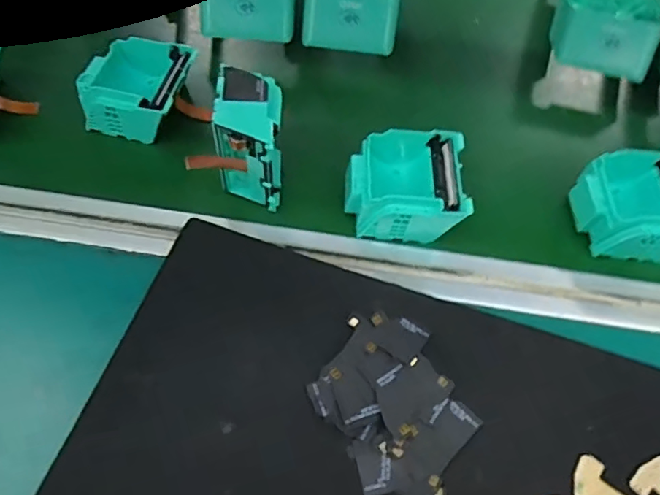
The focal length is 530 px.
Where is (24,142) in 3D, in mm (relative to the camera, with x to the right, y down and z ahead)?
(-233, -81, 405)

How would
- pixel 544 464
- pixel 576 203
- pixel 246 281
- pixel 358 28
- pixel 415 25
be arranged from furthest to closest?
pixel 415 25 → pixel 358 28 → pixel 576 203 → pixel 246 281 → pixel 544 464

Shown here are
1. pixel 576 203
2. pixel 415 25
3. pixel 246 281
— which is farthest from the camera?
pixel 415 25

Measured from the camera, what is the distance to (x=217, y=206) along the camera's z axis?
0.379m

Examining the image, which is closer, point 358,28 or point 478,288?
point 478,288

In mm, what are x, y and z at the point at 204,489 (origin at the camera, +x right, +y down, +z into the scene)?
(-65, 125, 275)

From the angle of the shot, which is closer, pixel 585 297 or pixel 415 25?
pixel 585 297

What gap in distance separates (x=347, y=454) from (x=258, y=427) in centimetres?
5.1

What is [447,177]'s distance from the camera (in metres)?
0.374

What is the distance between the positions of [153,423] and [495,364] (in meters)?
0.199

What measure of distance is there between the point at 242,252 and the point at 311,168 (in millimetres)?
97

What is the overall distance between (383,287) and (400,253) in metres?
0.037

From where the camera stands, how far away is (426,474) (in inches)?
11.22

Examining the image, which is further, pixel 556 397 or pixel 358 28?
pixel 358 28

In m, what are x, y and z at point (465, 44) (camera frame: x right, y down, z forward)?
(0.129, -0.193, 0.505)

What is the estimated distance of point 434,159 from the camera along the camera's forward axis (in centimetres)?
38.6

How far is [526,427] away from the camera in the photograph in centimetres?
30.2

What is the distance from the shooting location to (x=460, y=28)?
20.32 inches

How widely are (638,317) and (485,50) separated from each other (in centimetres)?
28.0

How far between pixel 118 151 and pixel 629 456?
1.296 feet

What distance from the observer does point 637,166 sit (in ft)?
1.280

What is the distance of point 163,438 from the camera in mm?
283

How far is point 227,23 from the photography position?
1.426ft
